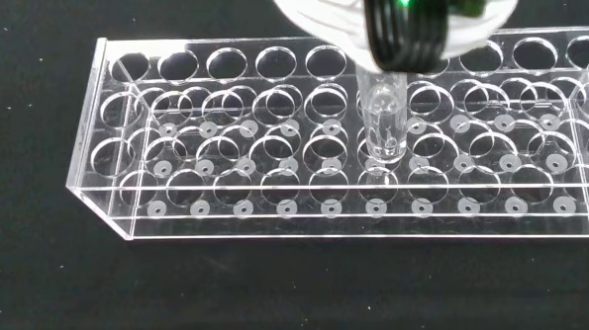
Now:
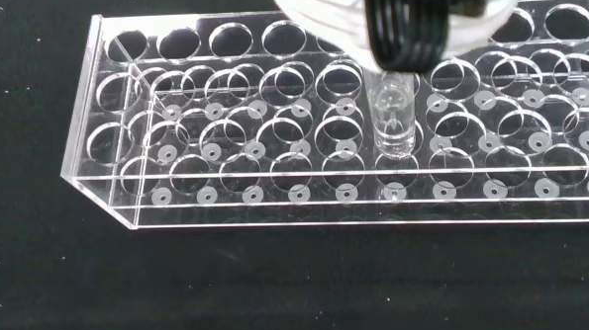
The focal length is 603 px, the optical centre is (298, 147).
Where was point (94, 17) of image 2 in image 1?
[99, 39]
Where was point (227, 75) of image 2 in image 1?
[221, 96]
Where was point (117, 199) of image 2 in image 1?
[115, 210]
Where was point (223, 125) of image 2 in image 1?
[217, 142]
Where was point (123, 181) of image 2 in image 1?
[121, 193]
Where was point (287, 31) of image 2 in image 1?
[278, 56]
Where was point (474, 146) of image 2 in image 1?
[450, 166]
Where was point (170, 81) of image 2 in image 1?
[168, 101]
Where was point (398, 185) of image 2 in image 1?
[379, 200]
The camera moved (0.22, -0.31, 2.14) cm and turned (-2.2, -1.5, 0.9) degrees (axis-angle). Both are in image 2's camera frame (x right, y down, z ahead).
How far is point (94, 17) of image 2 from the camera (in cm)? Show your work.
In image 1: (99, 39)
Lens distortion: small
Without the rotation = (99, 39) rotated by (2.2, 1.5, -0.9) degrees = (113, 19)
Shift in x = 113 - 94 = 19 px
Pixels from centre = 113 - 298 = -185 px
Depth = (focal length × move right - pixels from centre × move ahead) / shift = (603 × 0.22 - (-185) × 2.14) / 19 = (132.66 - (-395.9)) / 19 = 528.56 / 19 = 27.8 cm
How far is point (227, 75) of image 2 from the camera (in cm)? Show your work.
In image 1: (221, 96)
Lens distortion: small
Without the rotation = (221, 96) rotated by (2.2, 1.5, -0.9) degrees = (236, 74)
Shift in x = 236 - 227 = 9 px, too small to triangulate
Estimated depth ≈ 33.5 cm
